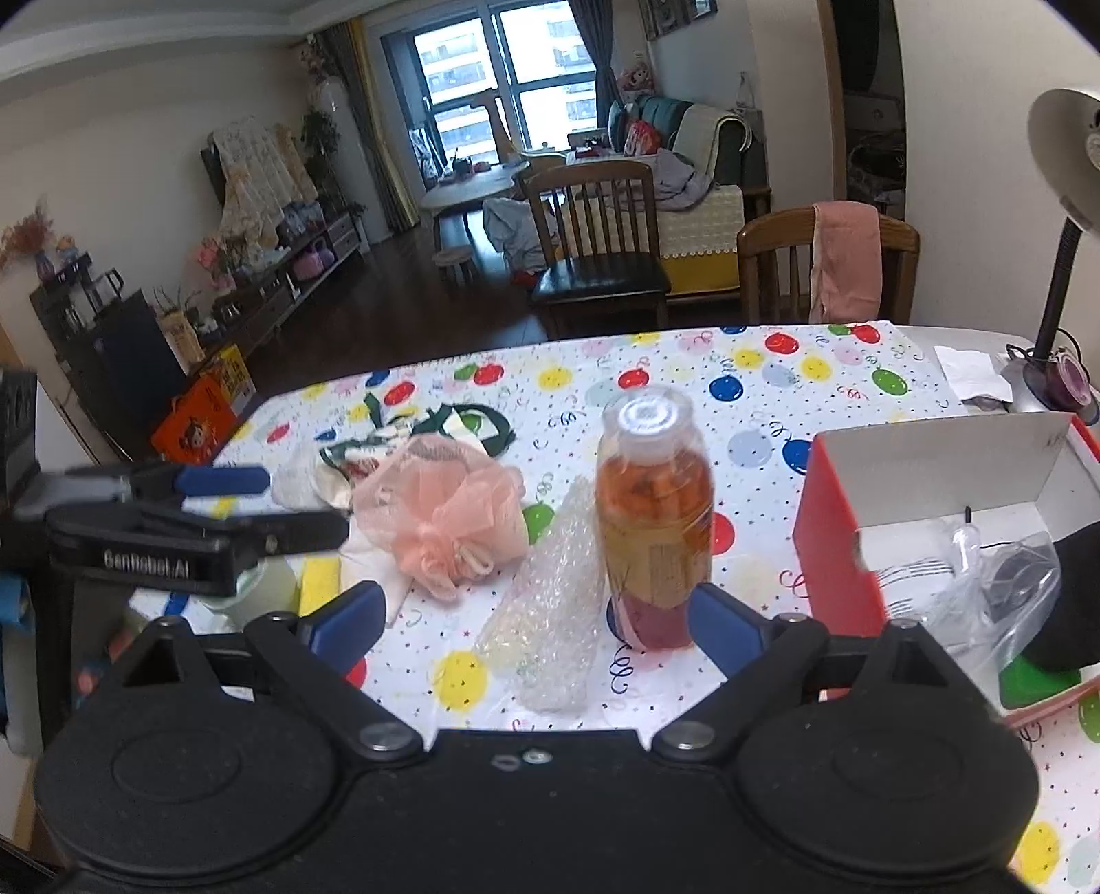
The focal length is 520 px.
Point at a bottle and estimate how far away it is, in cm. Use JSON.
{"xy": [654, 485], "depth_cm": 24.9}
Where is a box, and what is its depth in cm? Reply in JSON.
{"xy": [876, 492], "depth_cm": 34.2}
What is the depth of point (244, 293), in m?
2.787
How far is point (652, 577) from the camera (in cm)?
28.2
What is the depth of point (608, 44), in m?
3.382
